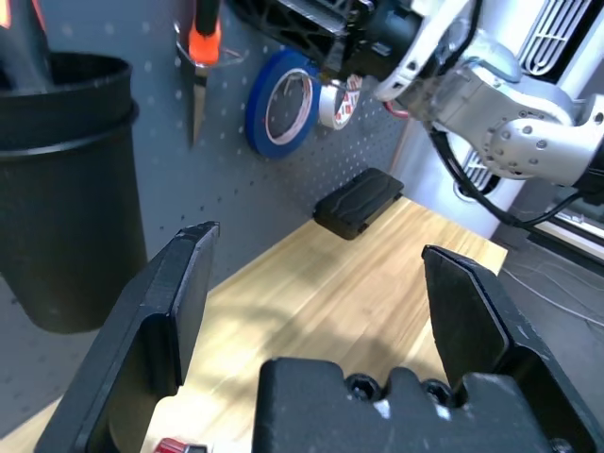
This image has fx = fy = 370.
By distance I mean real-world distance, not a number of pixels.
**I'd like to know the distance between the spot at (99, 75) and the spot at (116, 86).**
about 4.6 cm

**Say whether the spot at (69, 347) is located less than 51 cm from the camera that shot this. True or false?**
true

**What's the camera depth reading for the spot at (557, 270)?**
about 169.8 cm

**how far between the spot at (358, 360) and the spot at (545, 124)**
about 30.1 cm

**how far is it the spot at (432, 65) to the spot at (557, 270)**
about 185.2 cm

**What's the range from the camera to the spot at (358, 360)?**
about 42.3 cm

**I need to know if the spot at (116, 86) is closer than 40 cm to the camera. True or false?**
true

